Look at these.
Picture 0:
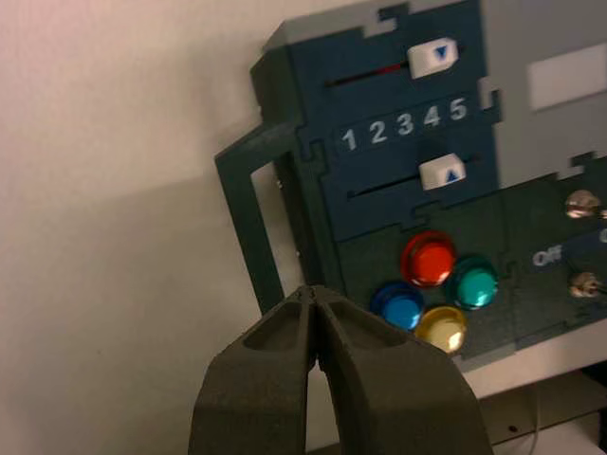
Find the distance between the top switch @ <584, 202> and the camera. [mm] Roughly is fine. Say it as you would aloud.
two hundred fifty millimetres

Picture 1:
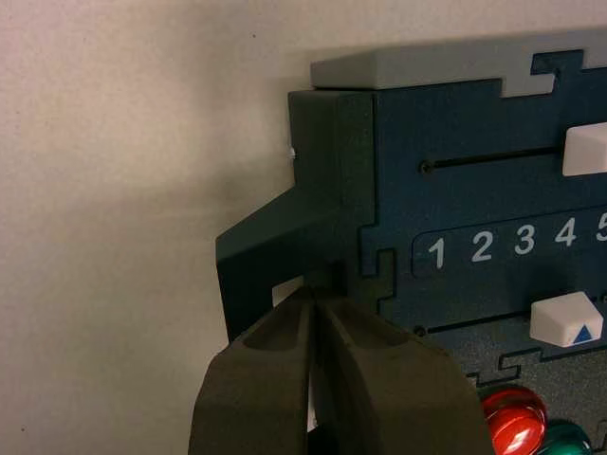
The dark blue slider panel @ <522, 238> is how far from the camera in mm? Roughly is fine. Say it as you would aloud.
one hundred thirty-five millimetres

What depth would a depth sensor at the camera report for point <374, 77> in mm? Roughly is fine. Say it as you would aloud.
one hundred ten millimetres

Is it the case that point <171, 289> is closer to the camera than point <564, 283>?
no

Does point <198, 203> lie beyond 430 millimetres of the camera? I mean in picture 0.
no

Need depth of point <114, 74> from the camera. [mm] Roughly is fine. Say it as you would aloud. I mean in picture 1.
one hundred seventy-three millimetres

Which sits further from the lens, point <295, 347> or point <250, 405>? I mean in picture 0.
point <295, 347>

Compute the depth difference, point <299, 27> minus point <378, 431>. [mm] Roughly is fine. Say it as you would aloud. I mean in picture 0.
one hundred twenty millimetres

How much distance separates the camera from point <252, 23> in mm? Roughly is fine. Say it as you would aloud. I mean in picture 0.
two hundred sixty-four millimetres

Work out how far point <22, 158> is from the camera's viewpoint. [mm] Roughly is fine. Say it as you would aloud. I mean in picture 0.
two hundred fifty-five millimetres

